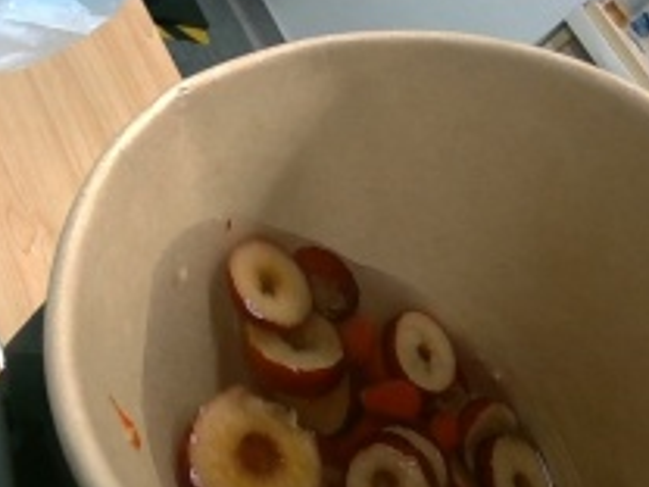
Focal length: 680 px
1. What's the spatial distance between the spot at pixel column 110, row 469 and the spot at pixel column 276, row 14? Report lengths in cm. Leave out the unit.
186.6
2. In this picture, how far from the camera is the spot at pixel column 276, row 14? Report lengths in cm. Leave out the unit.
181.1
3. closer to camera: the spot at pixel column 85, row 110 or the spot at pixel column 157, row 45?
spot at pixel column 85, row 110
